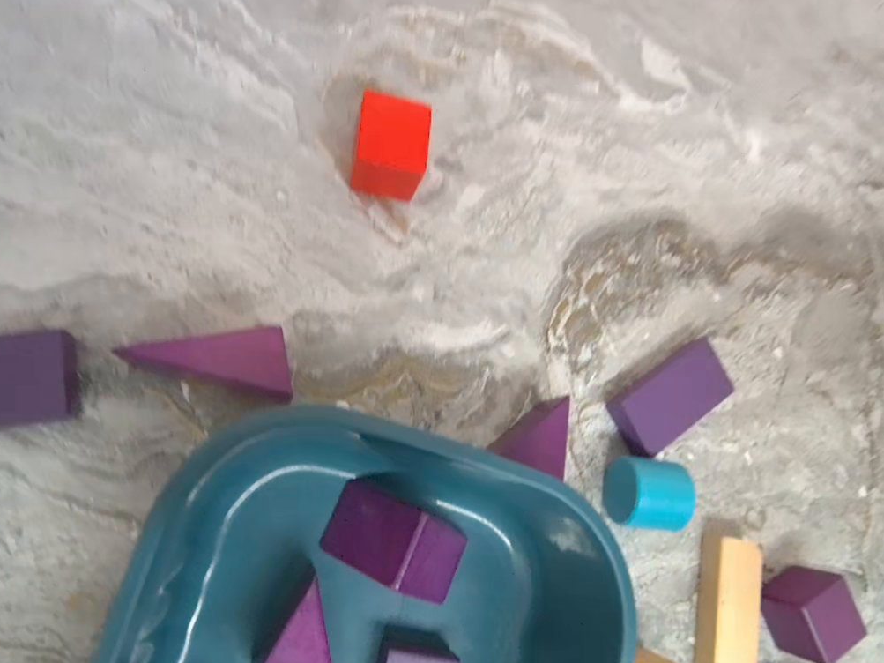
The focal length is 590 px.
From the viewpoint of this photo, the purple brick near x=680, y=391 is 28.2 cm away.
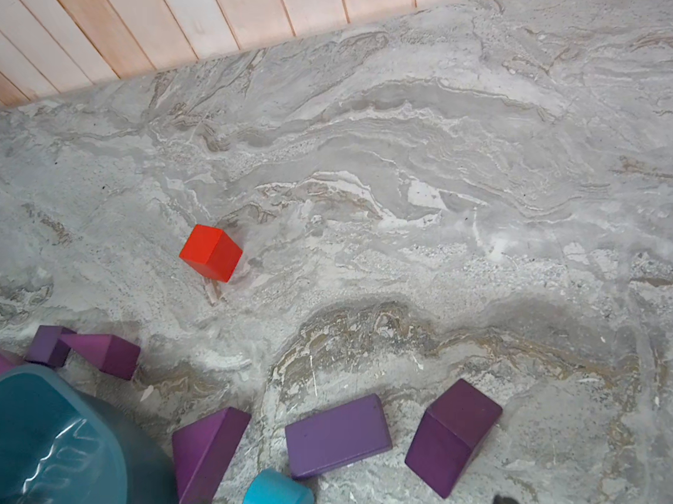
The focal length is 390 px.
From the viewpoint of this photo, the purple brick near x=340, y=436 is 23.1 cm away.
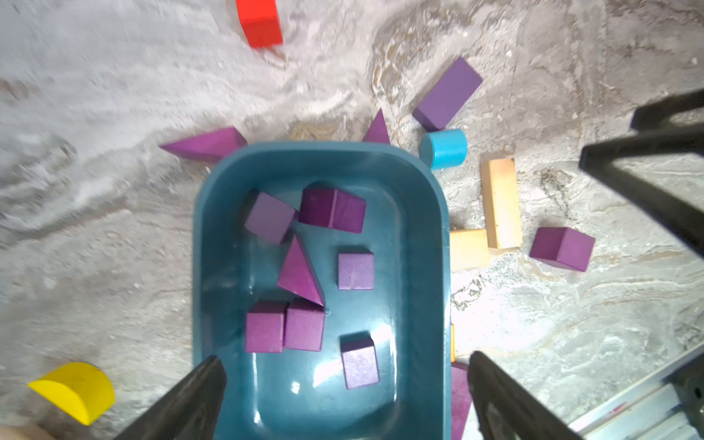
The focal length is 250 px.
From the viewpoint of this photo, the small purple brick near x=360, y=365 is 20.7 cm away.
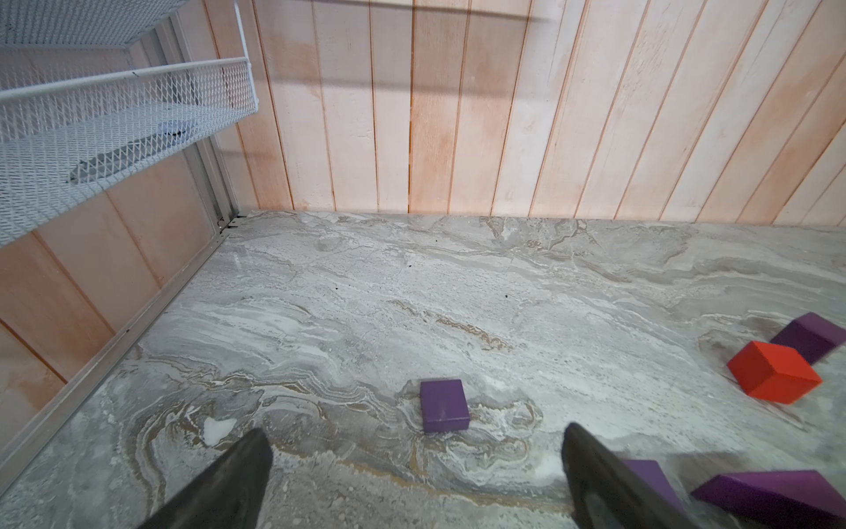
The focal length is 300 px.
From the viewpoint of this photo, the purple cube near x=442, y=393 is 20.8 cm away.
